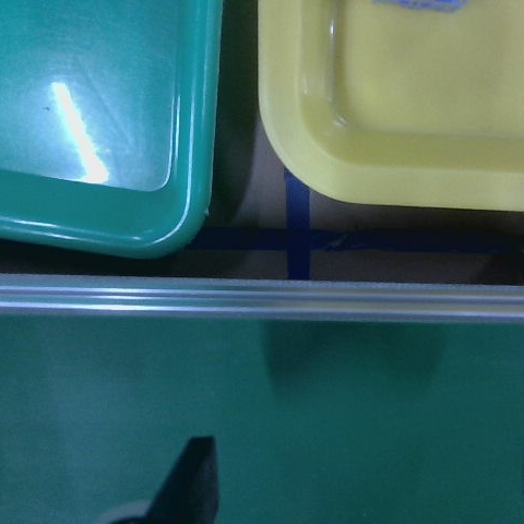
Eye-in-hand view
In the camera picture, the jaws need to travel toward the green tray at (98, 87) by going up.
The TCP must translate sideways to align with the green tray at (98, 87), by 10.2 cm left.
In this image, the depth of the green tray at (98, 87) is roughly 19.8 cm.
